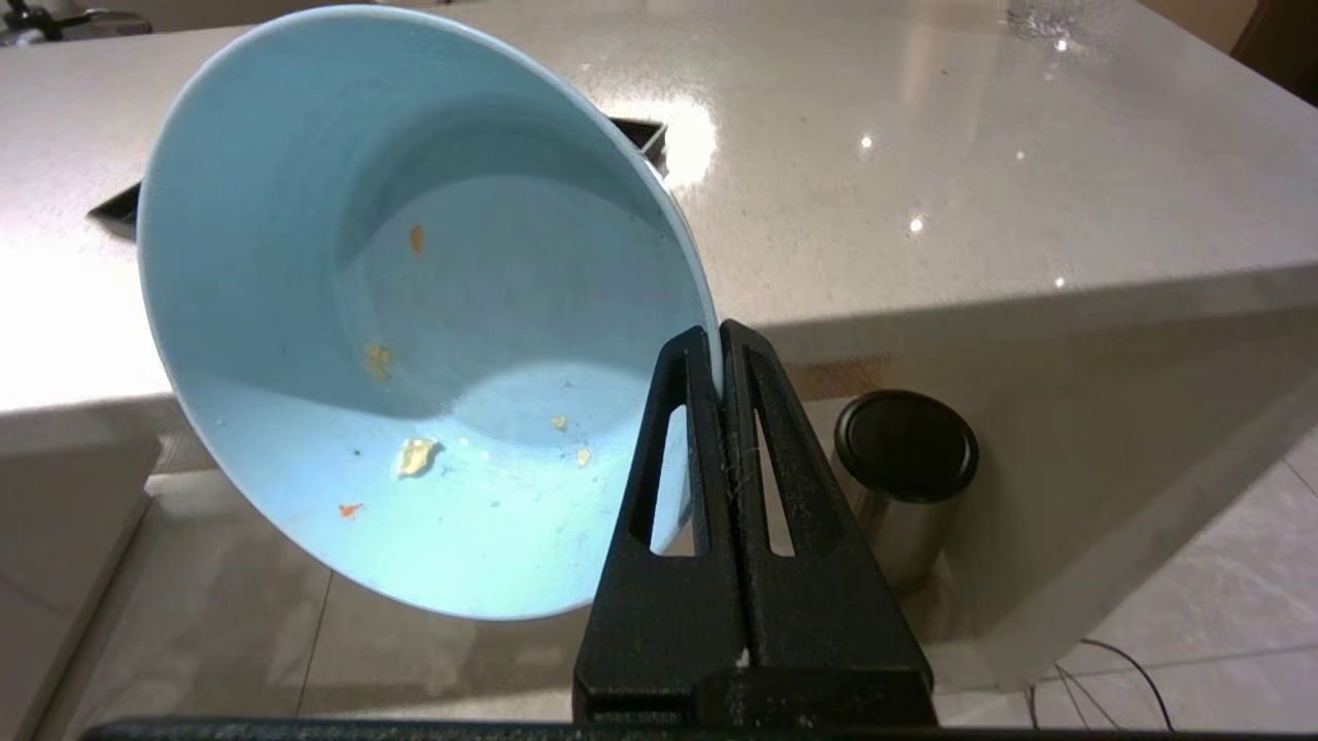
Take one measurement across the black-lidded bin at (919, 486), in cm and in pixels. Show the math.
True span ~ 24.5 cm
Endpoints: (875, 393), (945, 540)
Span in pixels = sqrt((945 - 875)**2 + (540 - 393)**2) = 163 px
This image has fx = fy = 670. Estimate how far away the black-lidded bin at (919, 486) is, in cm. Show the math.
Distance from the camera = focal length * true span / span in pixels = 670 * 24.5 / 163 = 100.7 cm
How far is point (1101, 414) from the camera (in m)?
0.720
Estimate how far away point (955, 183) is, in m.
0.471
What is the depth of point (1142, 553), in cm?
69.4
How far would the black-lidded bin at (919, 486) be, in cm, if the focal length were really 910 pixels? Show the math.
Distance from the camera = focal length * true span / span in pixels = 910 * 24.5 / 163 = 136.8 cm
